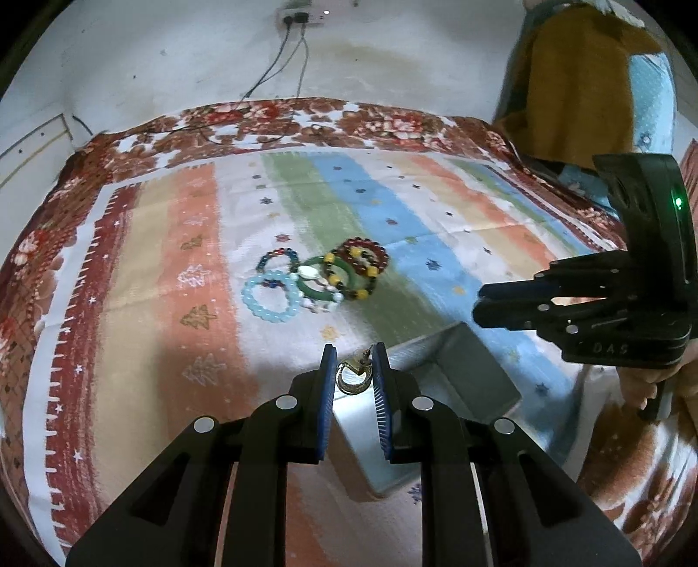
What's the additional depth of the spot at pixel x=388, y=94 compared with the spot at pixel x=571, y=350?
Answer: 85.9 cm
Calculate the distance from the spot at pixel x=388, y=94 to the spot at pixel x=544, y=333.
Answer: 121.7 cm
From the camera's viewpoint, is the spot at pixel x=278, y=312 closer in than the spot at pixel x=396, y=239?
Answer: yes
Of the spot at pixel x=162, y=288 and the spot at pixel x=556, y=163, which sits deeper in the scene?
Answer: the spot at pixel x=556, y=163
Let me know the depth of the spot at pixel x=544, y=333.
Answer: 12.0 cm
